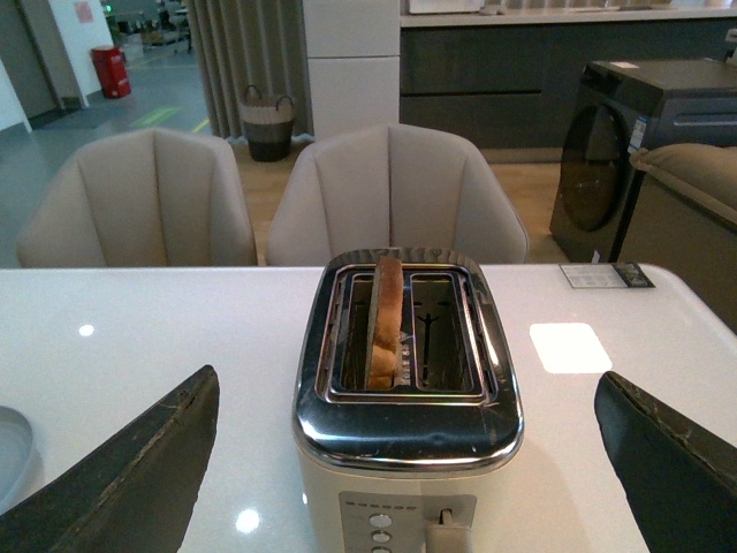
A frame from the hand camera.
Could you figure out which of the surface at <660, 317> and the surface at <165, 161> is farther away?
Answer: surface at <165, 161>
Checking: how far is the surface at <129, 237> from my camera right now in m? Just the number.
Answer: 0.975
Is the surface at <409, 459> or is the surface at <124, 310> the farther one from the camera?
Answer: surface at <124, 310>
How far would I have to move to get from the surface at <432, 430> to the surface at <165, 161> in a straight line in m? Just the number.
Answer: 0.882
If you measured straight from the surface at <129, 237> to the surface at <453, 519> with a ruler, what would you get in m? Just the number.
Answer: 0.926
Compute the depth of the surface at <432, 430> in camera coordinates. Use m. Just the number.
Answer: 0.269
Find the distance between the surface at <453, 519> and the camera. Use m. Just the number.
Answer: 0.279
